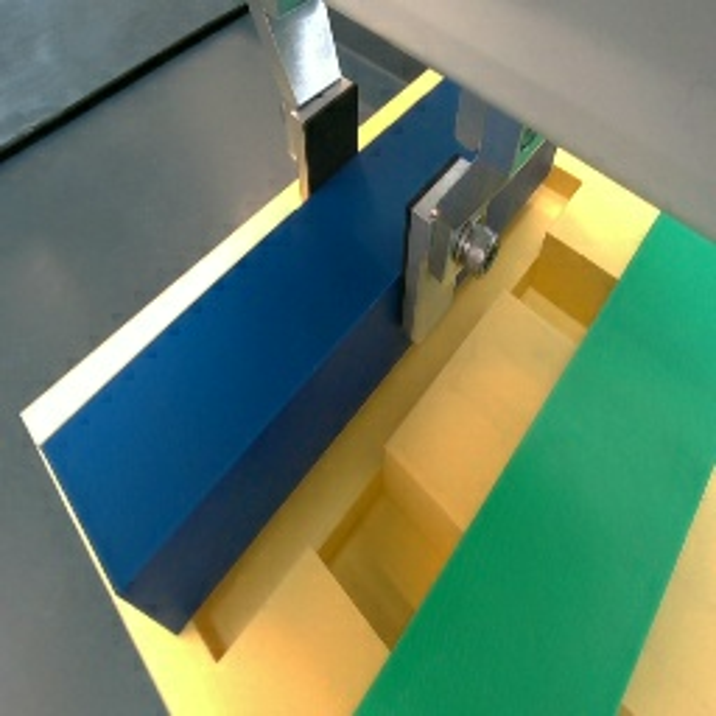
Question: Pixel column 107, row 591 or pixel column 683, row 323, which one's closer? Reply in plain English.
Answer: Between pixel column 683, row 323 and pixel column 107, row 591, the one more in the foreground is pixel column 683, row 323.

Question: Find the depth of pixel column 323, row 216. Reply in plain English.
Answer: The distance between the lens and pixel column 323, row 216 is 15.0 centimeters.

Question: Can you tell how far pixel column 504, row 541 is from the camera? Reply in plain English.
Answer: In this image, the depth of pixel column 504, row 541 is roughly 9.8 centimeters.

Question: How far does pixel column 434, row 376 lie from the point of view of this shot? Reply in plain English.
Answer: Measured from the camera, pixel column 434, row 376 is 16.3 centimeters away.

Question: What's the z-distance of pixel column 289, row 608 from the camera? Reply in plain English.
Answer: The range from the camera to pixel column 289, row 608 is 11.9 centimeters.

Question: Next, the distance between pixel column 107, row 591 and pixel column 504, row 541. Reply in plain English.
Answer: The segment joining pixel column 107, row 591 and pixel column 504, row 541 has a length of 15.9 centimeters.

